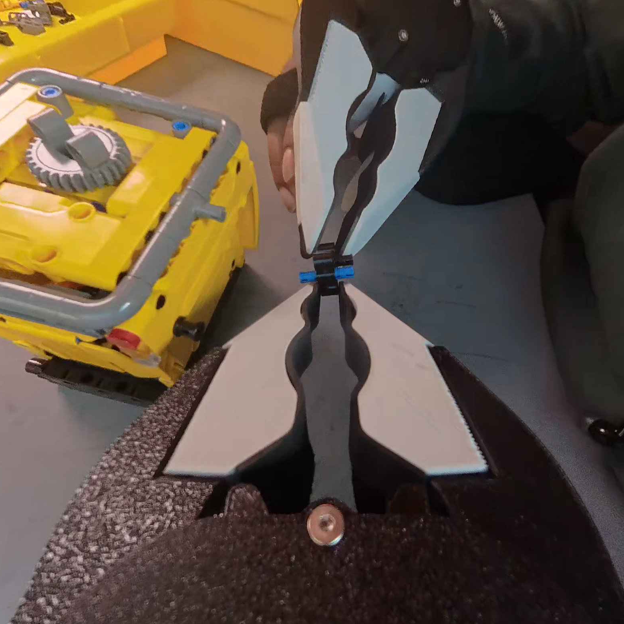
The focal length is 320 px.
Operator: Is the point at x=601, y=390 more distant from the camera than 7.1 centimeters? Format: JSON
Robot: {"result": true}
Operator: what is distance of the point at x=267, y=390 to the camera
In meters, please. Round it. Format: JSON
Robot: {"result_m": 0.08}
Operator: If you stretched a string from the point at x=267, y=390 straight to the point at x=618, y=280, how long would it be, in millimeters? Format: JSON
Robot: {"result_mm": 210}
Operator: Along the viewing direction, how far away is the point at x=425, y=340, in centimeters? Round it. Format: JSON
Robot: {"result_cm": 10}
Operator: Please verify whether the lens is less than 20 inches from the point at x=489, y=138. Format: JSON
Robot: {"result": true}
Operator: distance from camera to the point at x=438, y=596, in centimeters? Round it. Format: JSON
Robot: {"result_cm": 4}
